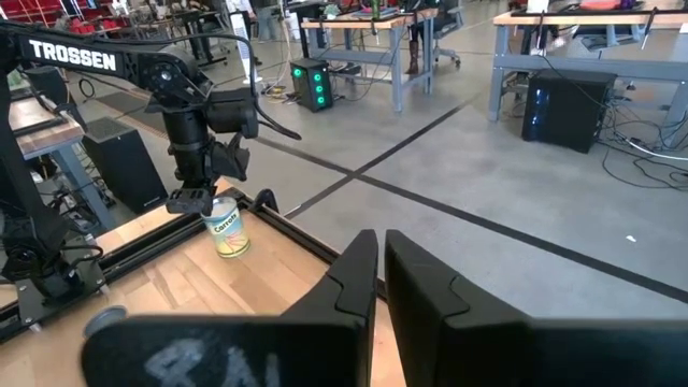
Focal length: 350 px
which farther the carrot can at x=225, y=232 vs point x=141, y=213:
point x=141, y=213
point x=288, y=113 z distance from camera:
4.1 metres
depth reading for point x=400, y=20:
3.3 metres
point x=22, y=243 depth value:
0.5 metres
